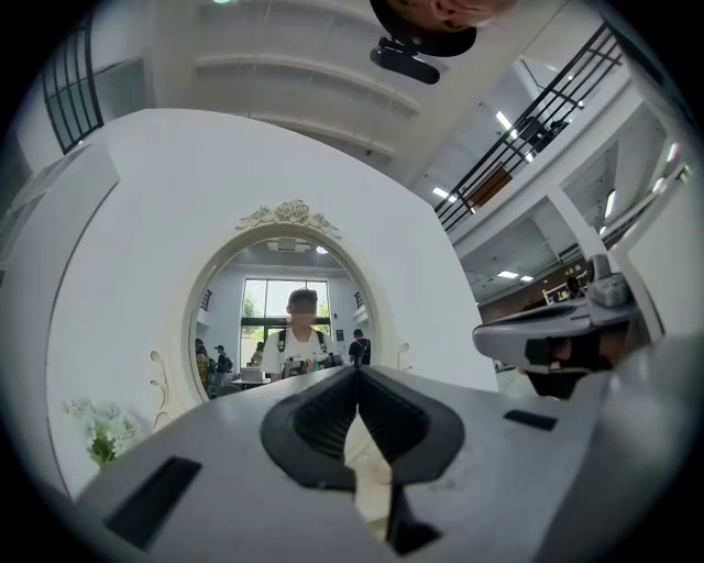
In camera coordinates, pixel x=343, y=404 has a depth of 0.09 m.
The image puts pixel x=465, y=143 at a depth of 2.86 m.
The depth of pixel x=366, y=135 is 3.43 m.
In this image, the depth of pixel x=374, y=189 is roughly 0.78 m.
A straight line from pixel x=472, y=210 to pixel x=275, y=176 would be 3.10 m long.
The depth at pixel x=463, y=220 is 2.59 m.
